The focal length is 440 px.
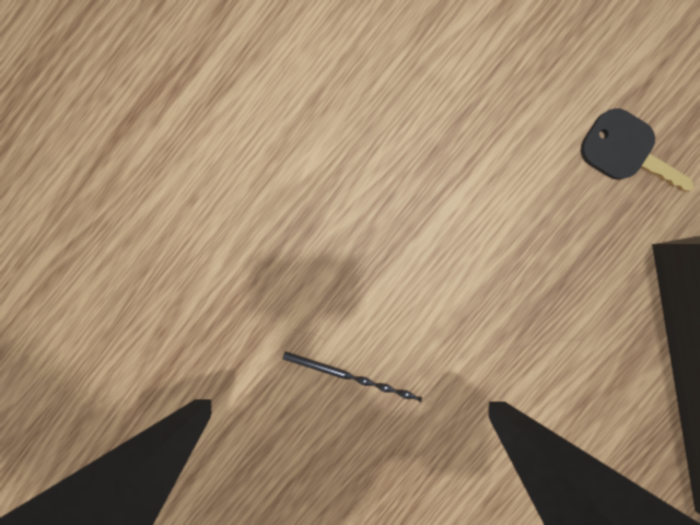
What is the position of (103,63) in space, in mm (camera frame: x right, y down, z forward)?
(-113, -91, 202)

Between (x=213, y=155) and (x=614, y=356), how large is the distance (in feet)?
0.667

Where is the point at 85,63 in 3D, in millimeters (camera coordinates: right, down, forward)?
(-121, -91, 203)

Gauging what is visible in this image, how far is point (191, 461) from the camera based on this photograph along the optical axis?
208mm

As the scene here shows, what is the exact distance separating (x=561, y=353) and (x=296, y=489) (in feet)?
0.450

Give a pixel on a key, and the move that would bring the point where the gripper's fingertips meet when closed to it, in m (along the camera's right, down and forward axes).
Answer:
(627, 149), offset (0.121, -0.098, 0.044)

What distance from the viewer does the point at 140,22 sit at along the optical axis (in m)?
0.201

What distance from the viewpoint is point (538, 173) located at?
199mm

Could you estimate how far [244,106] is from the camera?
0.661ft

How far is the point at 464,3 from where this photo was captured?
197mm

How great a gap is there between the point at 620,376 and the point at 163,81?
0.247 meters

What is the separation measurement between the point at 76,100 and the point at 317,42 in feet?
0.374

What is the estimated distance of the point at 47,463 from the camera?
8.27 inches

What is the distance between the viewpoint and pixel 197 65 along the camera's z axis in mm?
201

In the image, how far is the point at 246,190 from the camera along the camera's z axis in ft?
0.665
